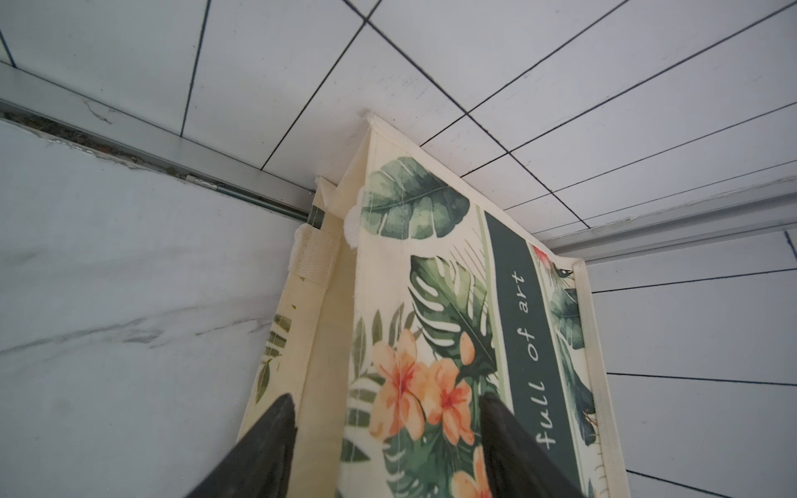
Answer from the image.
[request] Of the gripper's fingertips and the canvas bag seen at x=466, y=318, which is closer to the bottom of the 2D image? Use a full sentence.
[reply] The gripper's fingertips are nearer the bottom of the 2D image than the canvas bag seen at x=466, y=318.
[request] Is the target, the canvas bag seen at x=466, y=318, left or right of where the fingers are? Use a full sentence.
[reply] Relative to my fingers, the canvas bag seen at x=466, y=318 is on my right.
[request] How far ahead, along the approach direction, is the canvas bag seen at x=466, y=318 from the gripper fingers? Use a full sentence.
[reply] In the pointing direction, the distance still to close between the jaws and the canvas bag seen at x=466, y=318 is 0.066 meters.
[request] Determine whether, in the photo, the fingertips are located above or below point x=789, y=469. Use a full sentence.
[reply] The fingertips appear above point x=789, y=469 in the photo.
